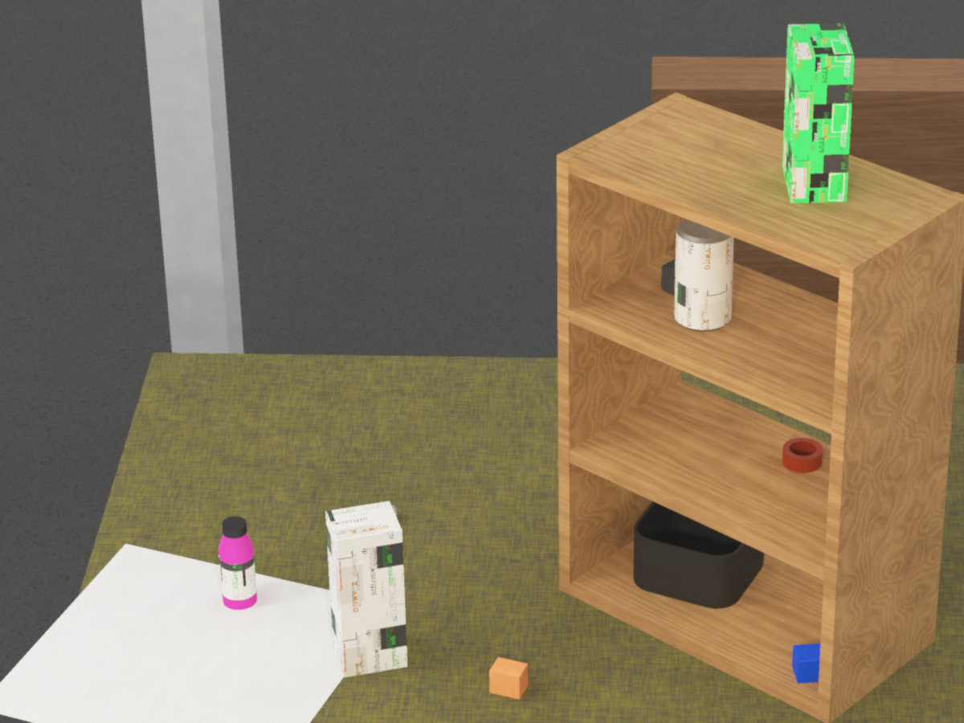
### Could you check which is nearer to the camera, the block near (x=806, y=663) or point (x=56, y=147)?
the block near (x=806, y=663)

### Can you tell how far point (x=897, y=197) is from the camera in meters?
approximately 3.2 m

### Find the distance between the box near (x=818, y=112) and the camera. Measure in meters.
approximately 3.1 m

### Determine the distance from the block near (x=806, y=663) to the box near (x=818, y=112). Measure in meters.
approximately 0.7 m

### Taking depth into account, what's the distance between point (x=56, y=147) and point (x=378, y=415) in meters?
approximately 2.6 m

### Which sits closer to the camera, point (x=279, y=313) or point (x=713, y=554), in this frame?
point (x=713, y=554)

